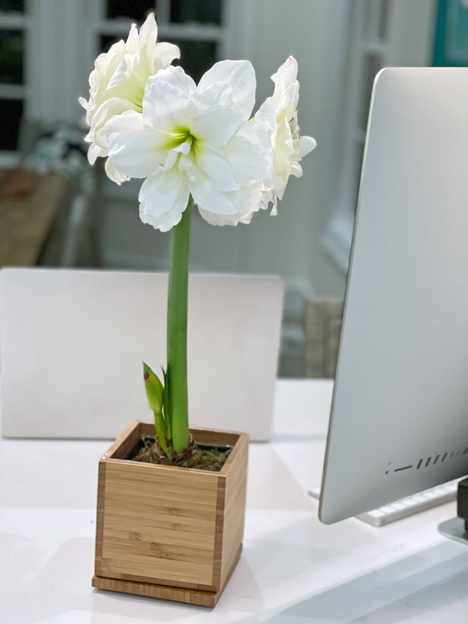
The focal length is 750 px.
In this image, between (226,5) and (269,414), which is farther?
(226,5)

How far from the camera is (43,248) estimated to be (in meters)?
3.65

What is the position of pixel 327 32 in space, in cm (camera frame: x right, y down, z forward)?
(50, -150, 405)

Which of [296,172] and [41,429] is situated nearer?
[296,172]

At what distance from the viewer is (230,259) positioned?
14.6ft

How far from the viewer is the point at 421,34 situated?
3406 millimetres

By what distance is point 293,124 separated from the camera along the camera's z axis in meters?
0.72

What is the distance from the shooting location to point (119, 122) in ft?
2.15

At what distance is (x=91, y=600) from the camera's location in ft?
2.43

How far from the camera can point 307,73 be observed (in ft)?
13.5

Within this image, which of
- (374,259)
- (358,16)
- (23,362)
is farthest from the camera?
(358,16)

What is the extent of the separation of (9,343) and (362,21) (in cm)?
322

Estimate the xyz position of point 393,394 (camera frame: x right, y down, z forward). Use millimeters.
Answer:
(153, 80, 724)

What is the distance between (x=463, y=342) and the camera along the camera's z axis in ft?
2.49

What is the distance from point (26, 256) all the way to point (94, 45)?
176cm

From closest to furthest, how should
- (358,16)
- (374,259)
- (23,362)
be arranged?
(374,259)
(23,362)
(358,16)

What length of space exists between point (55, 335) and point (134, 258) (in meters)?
3.47

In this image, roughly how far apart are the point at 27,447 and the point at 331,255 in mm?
2941

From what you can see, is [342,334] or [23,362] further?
[23,362]

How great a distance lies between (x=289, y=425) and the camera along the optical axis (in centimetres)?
125

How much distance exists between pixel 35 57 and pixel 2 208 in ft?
3.50

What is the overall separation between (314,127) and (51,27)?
61.3 inches

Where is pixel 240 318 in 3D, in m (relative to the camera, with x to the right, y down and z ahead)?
(0.01, 0.01, 1.09)
